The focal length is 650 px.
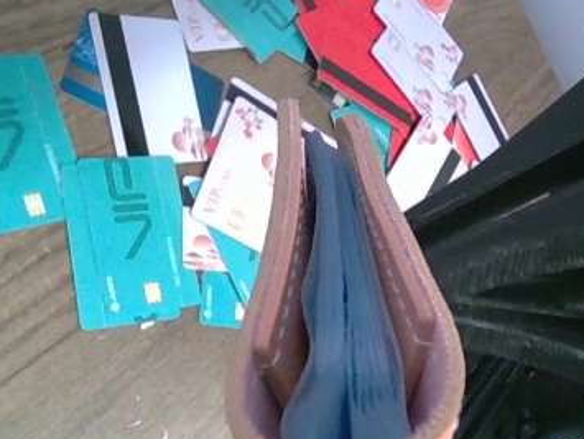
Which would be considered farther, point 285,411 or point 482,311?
point 482,311

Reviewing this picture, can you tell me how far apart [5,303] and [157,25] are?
0.18 meters

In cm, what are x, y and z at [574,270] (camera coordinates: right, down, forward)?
(7.0, 1.3, 15.5)

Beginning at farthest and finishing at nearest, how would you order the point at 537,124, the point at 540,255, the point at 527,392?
1. the point at 527,392
2. the point at 537,124
3. the point at 540,255

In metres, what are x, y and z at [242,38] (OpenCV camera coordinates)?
(-0.030, -0.113, 0.420)

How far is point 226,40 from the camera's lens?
0.42 meters

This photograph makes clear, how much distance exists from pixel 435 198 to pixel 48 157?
0.25 metres

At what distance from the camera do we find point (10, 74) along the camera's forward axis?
13.42 inches

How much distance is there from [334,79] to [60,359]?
0.839 ft

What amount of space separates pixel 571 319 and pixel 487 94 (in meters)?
0.44

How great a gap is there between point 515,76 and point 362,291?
1.869ft

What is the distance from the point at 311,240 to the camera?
0.08 m

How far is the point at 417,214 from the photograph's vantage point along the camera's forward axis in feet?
0.47

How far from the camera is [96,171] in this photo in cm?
35.2

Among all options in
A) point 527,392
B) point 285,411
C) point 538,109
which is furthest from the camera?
point 538,109

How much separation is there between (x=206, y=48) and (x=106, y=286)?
16.0 cm

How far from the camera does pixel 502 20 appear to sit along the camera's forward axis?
59.1 cm

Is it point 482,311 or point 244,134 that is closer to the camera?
point 482,311

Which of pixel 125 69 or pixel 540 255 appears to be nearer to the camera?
pixel 540 255

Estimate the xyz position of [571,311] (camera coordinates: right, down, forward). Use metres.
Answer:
(0.069, 0.022, 0.151)

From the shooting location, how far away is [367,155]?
91 millimetres

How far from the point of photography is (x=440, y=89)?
1.692 feet

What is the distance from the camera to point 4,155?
330 millimetres
